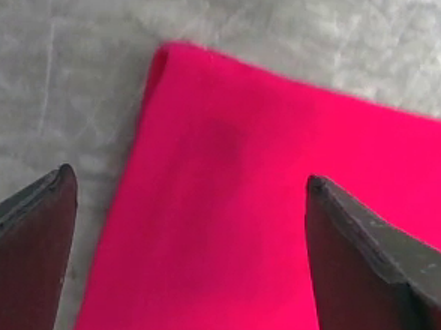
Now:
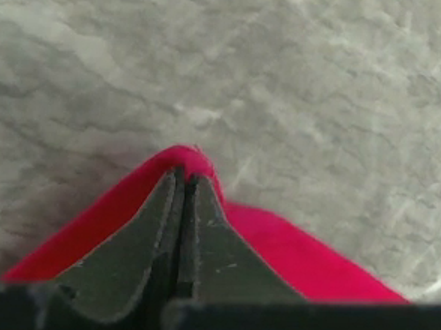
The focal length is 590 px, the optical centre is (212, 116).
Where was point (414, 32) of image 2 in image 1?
out of view
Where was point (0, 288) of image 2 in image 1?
on the gripper
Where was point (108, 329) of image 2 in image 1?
on the gripper
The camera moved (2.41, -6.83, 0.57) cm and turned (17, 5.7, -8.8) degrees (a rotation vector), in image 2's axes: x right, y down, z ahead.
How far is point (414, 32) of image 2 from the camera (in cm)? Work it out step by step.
Match in image 1: out of view, so can't triangulate
Depth by eye ≈ 25.2 cm
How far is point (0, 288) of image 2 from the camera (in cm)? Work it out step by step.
Match in image 1: it moves with the camera, so can't triangulate
Depth by eye ≈ 3.4 cm
